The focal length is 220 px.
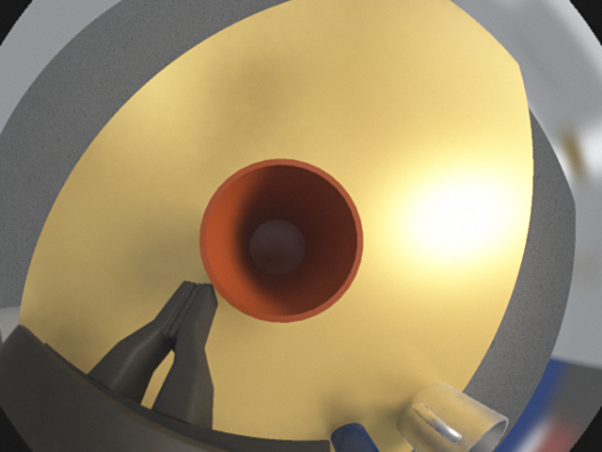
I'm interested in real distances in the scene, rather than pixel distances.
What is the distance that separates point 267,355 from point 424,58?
0.455 m

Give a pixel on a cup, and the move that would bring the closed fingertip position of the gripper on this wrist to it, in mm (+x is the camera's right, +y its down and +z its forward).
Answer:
[281, 240], offset (30, -19, 82)

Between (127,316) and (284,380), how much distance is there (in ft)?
0.506

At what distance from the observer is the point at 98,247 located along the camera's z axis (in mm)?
147

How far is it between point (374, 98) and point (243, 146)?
0.514 feet

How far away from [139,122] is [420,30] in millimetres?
513

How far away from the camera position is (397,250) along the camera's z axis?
7.29 inches

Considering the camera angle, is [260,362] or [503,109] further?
[503,109]

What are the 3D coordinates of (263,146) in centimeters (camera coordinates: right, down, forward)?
(-3.3, -7.0, 18.2)

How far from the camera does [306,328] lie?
0.165 metres

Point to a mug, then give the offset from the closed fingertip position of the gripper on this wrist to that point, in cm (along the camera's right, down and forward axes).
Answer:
(449, 411), offset (18.6, 14.7, 3.2)

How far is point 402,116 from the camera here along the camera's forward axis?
0.210 meters

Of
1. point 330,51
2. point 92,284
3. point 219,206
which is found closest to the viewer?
point 219,206

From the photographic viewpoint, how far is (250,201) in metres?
0.118

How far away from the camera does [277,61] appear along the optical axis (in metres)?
0.200

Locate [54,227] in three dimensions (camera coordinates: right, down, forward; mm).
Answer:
(-292, 2, 137)

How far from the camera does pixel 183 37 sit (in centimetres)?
114.6

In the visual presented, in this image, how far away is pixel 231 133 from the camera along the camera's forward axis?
0.180 metres

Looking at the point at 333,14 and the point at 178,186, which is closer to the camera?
the point at 178,186
